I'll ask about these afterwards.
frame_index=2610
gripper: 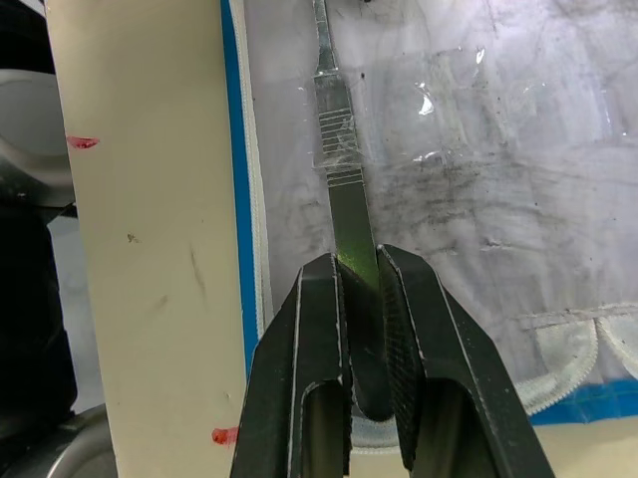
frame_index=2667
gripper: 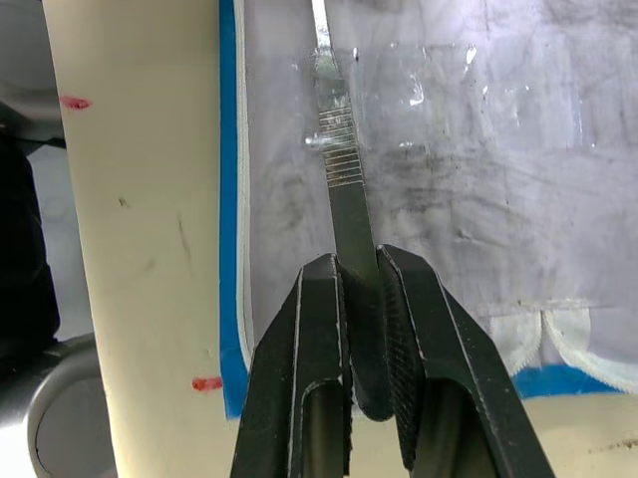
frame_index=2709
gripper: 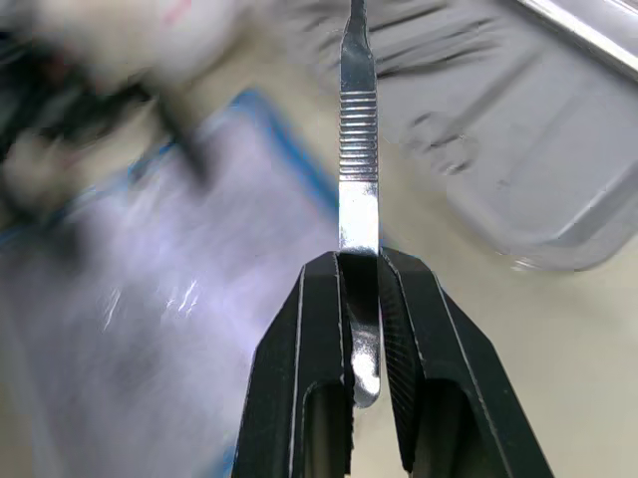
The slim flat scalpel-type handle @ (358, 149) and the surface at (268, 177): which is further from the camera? The surface at (268, 177).
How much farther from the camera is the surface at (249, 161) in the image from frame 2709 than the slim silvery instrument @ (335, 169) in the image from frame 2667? 120 mm.
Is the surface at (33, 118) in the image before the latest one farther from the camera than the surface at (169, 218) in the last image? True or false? True.
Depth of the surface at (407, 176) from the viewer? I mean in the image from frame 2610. 112 mm.
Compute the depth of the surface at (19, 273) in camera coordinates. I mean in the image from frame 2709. 206 mm.
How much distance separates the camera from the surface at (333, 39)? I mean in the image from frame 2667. 121 mm.
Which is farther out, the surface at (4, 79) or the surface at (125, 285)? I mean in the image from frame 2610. The surface at (4, 79).
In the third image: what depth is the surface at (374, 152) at 104 mm.
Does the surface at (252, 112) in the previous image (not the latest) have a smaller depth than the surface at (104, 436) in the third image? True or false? True.
